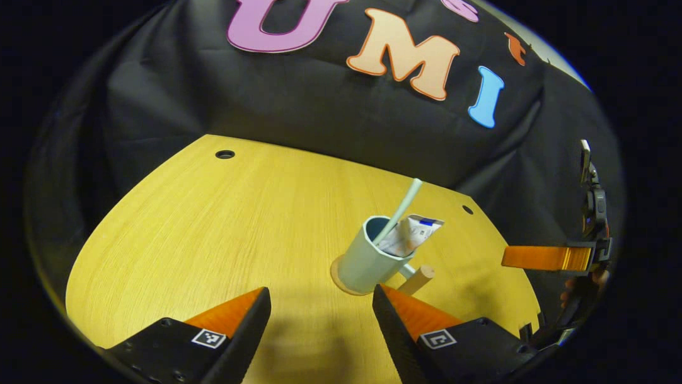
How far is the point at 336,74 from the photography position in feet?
1.56

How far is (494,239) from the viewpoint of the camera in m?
0.54

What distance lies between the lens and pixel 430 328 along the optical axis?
7.4 centimetres

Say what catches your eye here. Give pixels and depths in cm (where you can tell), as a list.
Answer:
- toothpaste (416,230)
- cup (365,263): 22.4 cm
- round coaster (336,279): 26.9 cm
- desk (223,240): 26.8 cm
- short wooden peg (417,280)
- toothbrush (400,210)

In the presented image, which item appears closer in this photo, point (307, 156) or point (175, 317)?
point (175, 317)

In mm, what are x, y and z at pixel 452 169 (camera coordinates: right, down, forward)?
(435, -107, 697)

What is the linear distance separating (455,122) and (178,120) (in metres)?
0.91

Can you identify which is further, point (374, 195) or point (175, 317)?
point (374, 195)

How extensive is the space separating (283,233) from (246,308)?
0.792ft

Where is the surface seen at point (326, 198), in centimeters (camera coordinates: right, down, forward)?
(-3.2, 1.6, 46.0)

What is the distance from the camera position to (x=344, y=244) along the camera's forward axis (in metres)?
0.35

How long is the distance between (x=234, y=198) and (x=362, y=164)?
1.453ft

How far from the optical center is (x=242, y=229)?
301 millimetres

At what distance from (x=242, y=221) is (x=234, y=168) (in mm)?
202

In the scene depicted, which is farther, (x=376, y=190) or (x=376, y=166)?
(x=376, y=166)

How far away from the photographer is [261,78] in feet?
1.51

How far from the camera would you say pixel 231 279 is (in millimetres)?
218

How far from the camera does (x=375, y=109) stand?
21.72 inches
